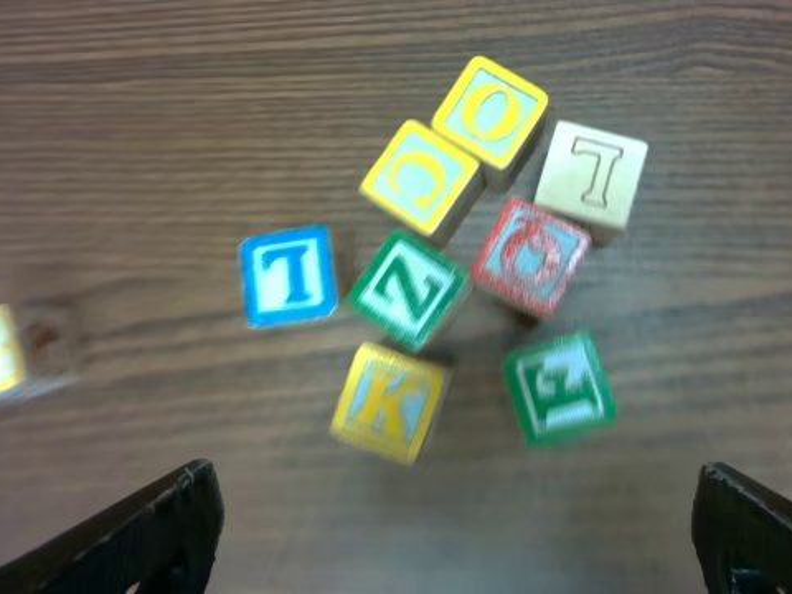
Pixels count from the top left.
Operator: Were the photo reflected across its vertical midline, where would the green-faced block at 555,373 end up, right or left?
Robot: left
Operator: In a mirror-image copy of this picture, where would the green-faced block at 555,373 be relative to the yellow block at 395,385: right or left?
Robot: left
